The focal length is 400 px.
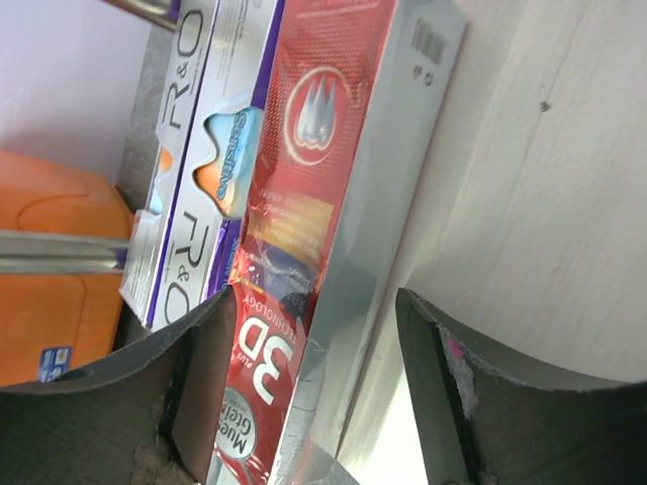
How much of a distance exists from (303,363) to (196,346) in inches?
1.88

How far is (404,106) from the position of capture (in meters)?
0.128

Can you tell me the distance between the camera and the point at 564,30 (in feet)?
0.394

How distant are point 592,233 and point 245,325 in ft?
0.411

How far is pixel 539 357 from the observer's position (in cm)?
12.0

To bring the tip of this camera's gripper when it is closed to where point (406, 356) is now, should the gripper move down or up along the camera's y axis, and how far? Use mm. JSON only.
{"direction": "down", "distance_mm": 18}

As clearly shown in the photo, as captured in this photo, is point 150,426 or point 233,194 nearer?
point 150,426

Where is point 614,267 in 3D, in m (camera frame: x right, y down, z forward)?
(0.081, 0.007, 0.108)

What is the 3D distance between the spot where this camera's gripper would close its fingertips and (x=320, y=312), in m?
0.013

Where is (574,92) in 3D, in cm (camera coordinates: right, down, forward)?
(7.6, -4.5, 11.7)

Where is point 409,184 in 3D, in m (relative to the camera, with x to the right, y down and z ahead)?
(0.032, -0.022, 0.145)

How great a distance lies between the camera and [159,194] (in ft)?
0.718

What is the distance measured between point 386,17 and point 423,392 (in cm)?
11.1

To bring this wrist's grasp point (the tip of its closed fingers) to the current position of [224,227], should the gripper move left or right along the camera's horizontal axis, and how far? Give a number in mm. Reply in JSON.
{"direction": "left", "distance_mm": 41}

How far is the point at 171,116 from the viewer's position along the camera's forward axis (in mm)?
213

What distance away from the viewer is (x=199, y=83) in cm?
19.3

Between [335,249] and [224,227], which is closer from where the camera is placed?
[335,249]

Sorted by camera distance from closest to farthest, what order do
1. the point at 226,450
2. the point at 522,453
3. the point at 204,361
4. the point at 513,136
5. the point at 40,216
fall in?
the point at 522,453 → the point at 204,361 → the point at 513,136 → the point at 226,450 → the point at 40,216

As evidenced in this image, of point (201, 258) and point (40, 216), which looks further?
point (40, 216)

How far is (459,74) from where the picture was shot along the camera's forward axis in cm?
14.3

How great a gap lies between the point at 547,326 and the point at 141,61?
662 mm

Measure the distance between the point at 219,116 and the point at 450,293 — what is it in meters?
0.125

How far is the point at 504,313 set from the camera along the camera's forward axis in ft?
0.419

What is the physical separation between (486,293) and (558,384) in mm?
72

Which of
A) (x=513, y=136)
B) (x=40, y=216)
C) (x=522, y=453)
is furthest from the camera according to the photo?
(x=40, y=216)

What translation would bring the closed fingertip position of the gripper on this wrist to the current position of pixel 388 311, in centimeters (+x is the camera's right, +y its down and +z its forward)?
(2.9, 0.7, 1.0)

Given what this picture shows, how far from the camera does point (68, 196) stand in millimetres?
434
